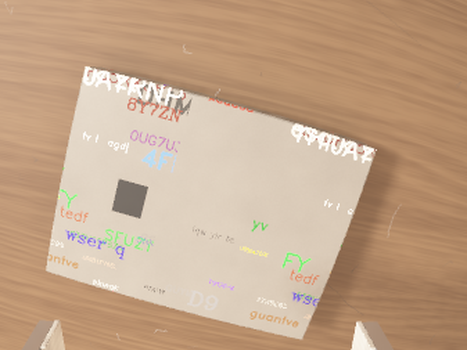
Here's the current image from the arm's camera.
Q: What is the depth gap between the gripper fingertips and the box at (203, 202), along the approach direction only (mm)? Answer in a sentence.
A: In the pointing direction, the distance still to close between the jaws and the box at (203, 202) is 109 mm.
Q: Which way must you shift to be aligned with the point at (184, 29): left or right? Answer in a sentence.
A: In this image, the point at (184, 29) sits on the gripper's left.
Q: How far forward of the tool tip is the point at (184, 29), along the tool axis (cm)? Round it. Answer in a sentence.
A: The gripper's remaining advance to be level with the point at (184, 29) is 14 cm.
